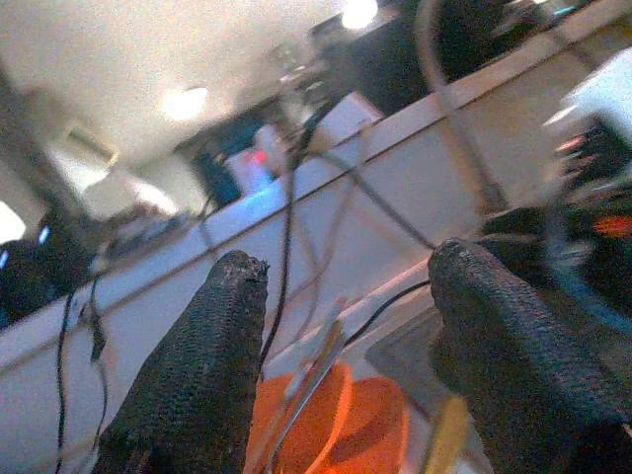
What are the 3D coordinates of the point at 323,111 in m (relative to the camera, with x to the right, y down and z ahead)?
(0.007, -0.164, 0.503)

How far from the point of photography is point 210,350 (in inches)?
2.62

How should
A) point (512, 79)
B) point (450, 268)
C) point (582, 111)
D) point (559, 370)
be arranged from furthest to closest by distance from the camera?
1. point (512, 79)
2. point (582, 111)
3. point (450, 268)
4. point (559, 370)

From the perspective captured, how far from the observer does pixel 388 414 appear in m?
0.330

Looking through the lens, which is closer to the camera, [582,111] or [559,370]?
[559,370]

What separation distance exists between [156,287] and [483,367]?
473mm

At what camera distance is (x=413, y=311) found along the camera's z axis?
51.4 centimetres

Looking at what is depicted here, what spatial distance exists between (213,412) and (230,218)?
0.441 meters

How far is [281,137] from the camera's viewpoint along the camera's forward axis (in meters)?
0.523

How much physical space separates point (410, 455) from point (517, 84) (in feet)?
1.754

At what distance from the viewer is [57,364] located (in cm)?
46.2

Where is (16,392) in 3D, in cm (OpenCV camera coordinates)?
(-34.9, 17.4, 46.2)

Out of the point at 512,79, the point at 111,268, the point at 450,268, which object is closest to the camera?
the point at 450,268

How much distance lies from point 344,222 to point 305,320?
138 millimetres

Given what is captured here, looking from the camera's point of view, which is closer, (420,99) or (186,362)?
(186,362)

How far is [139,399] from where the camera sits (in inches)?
2.42

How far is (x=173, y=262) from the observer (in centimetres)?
48.3

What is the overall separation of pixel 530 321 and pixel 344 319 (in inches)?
18.91

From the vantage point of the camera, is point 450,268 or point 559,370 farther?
point 450,268

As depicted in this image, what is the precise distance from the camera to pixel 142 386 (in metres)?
0.063

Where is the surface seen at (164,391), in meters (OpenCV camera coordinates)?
(-0.023, 0.023, 0.061)

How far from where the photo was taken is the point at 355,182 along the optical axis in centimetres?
52.7

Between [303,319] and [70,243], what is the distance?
0.315 metres
